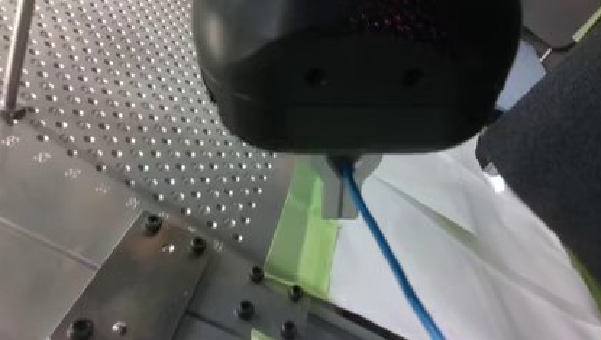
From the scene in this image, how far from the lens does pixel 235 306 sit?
26.3 cm

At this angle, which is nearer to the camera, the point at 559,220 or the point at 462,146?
the point at 559,220

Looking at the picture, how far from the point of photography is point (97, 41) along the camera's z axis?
39.9 cm

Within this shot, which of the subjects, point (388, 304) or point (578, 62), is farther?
point (578, 62)

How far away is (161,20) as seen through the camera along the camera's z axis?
49.3cm

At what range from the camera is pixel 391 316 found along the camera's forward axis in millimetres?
329

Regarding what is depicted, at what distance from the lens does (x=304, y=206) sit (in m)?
0.373

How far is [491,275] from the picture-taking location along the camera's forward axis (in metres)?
0.474

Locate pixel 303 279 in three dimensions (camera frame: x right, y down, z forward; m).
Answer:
(0.002, 0.078, 0.307)

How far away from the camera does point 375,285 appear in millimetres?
345

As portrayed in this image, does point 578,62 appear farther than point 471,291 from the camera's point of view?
Yes

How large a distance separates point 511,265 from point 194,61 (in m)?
0.430

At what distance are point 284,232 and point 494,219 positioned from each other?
0.391 metres

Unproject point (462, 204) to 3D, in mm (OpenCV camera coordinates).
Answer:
(215, 46, 579)

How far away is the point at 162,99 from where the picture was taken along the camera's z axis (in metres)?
0.384

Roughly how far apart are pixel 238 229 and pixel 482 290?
0.272 meters

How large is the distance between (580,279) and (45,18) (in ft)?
2.245

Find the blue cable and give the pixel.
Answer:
(390, 258)
